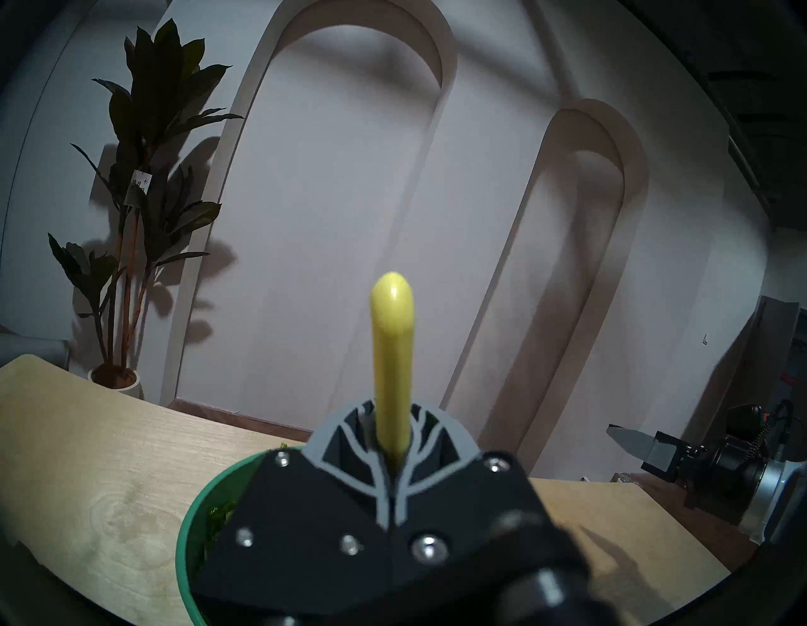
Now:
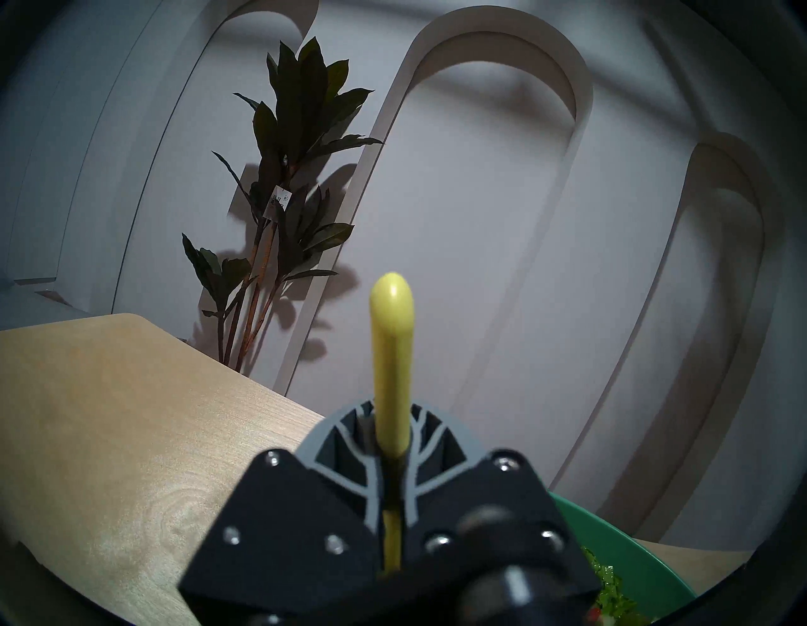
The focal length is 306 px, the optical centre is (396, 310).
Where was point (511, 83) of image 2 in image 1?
[379, 49]
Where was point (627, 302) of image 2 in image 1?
[484, 260]
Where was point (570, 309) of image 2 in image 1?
[435, 270]
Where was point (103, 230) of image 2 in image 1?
out of view
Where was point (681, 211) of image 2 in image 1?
[537, 175]
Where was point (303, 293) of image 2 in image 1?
[177, 276]
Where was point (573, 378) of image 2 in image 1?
[443, 329]
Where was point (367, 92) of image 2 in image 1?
[225, 68]
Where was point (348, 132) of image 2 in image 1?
[207, 106]
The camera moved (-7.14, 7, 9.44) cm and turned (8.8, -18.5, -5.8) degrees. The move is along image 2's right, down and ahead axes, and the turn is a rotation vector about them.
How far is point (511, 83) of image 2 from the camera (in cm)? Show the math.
In image 1: (379, 49)
Lens distortion: too large to triangulate
Depth ≈ 129.1 cm
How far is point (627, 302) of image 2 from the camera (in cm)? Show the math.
In image 1: (484, 260)
Lens distortion: too large to triangulate
Depth ≈ 113.3 cm
